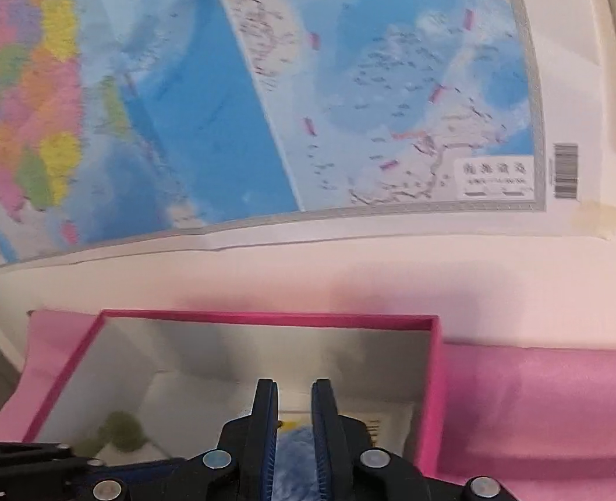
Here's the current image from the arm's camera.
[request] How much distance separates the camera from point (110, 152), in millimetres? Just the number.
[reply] 228
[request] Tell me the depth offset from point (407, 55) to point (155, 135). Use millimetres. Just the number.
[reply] 71
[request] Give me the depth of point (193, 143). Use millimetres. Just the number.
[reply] 201
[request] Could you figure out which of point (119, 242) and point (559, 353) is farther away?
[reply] point (119, 242)
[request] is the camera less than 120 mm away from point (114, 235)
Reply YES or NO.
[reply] NO
